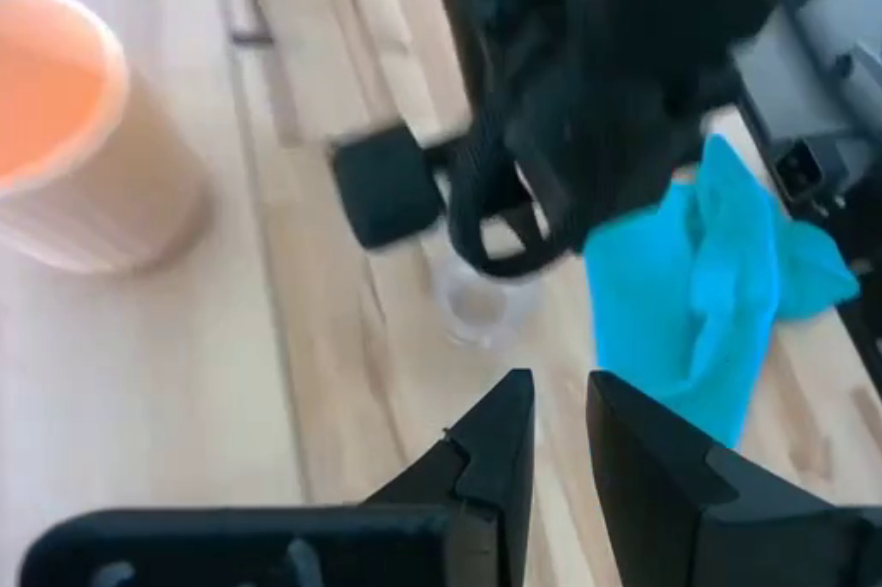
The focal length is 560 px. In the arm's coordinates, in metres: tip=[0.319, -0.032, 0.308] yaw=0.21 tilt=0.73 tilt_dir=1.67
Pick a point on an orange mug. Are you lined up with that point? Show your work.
Orange mug: at (83, 171)
Where the gripper would land if lowered vertically: (503, 465)
Offset right in the picture ≈ -0.150 m
Offset up in the picture ≈ 0.087 m
Picture right, in the arm's axes = (cos(yaw), sin(yaw)) = (cos(0.21), sin(0.21)) = (0.978, 0.208)
Picture up, in the arm's axes = (-sin(yaw), cos(yaw)) = (-0.208, 0.978)
Move = offset right · picture right + offset up · picture up = -0.150 · (0.978, 0.208) + 0.087 · (-0.208, 0.978) = (-0.165, 0.054) m
Target = tip + move = (0.319, -0.032) + (-0.165, 0.054) = (0.154, 0.022) m
Length of the move = √((-0.165)² + 0.054²) = 0.174 m
Lined up (within 0.02 m)? 0.174 ≥ 0.02, so no
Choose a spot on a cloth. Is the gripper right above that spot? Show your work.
Cloth: at (706, 267)
Where the gripper would land if lowered vertically: (503, 465)
Offset right in the picture ≈ 0.168 m
Offset up in the picture ≈ 0.159 m
Picture right, in the arm's axes = (cos(yaw), sin(yaw)) = (cos(0.21), sin(0.21)) = (0.978, 0.208)
Picture up, in the arm's axes = (-sin(yaw), cos(yaw)) = (-0.208, 0.978)
Move = offset right · picture right + offset up · picture up = 0.168 · (0.978, 0.208) + 0.159 · (-0.208, 0.978) = (0.131, 0.190) m
Target = tip + move = (0.319, -0.032) + (0.131, 0.190) = (0.450, 0.158) m
Length of the move = √(0.131² + 0.190²) = 0.231 m
Lined up (within 0.02 m)? 0.231 ≥ 0.02, so no
